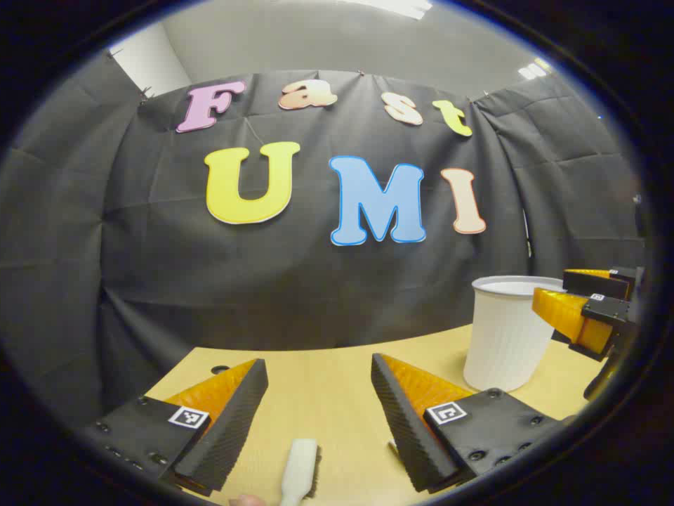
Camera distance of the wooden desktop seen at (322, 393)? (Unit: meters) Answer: 0.425 meters
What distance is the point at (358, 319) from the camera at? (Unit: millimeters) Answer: 712 millimeters
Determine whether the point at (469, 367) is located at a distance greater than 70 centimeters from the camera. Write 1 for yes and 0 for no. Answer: 0
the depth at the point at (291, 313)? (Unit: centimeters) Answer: 67.5 centimeters
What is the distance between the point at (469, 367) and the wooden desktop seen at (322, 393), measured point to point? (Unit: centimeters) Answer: 35.4 centimeters
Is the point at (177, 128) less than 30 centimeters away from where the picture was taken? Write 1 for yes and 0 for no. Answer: 0
